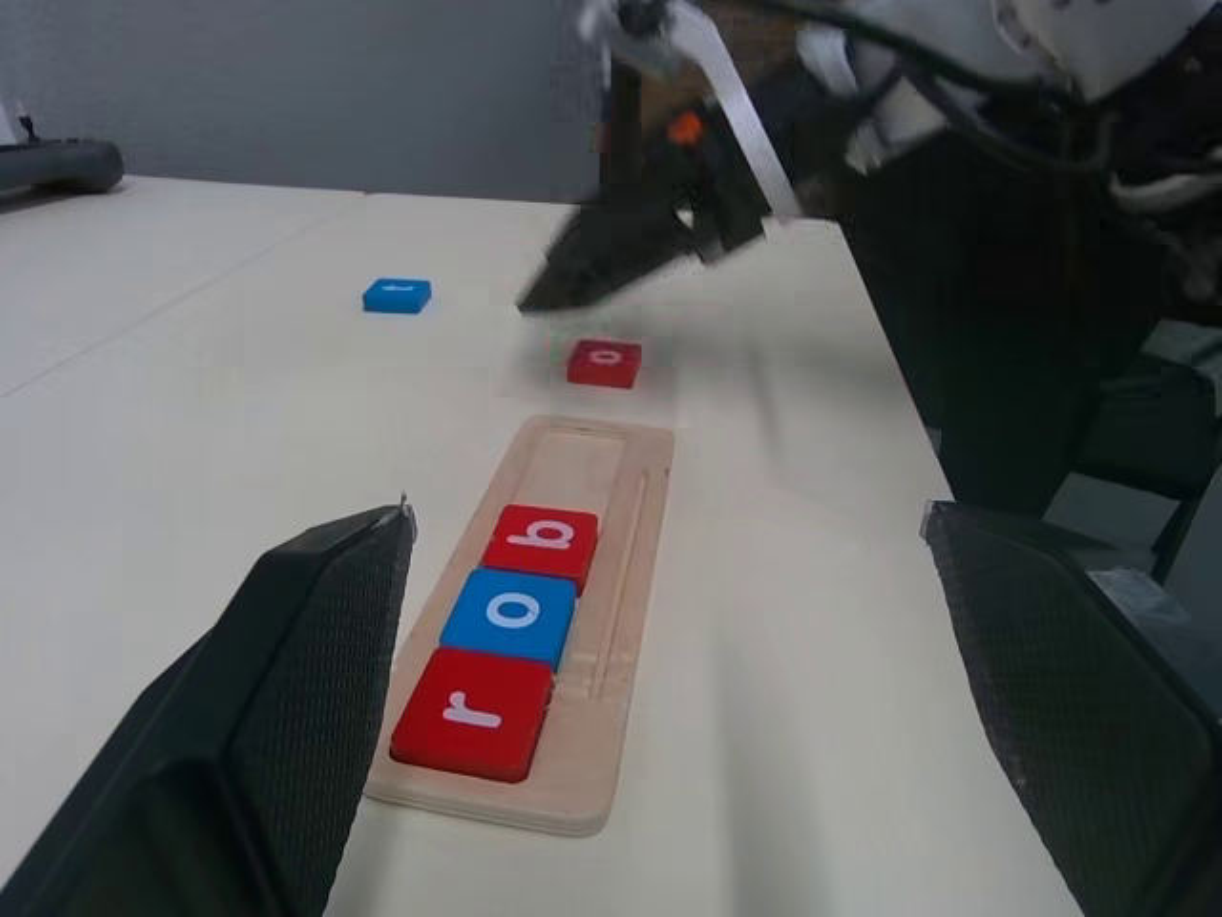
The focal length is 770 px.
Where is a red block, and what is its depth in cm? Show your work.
Position in the image: (472, 715)
Endpoints: (409, 702), (540, 725)
Size in the image = √((540 − 409)² + (725 − 702)²) = 133 px
Real size ≈ 3.0 cm
Depth = focal length × real size / size in the image = 770 × 3.0 / 133 = 17.4 cm
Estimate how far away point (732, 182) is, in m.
0.289
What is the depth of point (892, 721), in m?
0.194
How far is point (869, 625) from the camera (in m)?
0.224
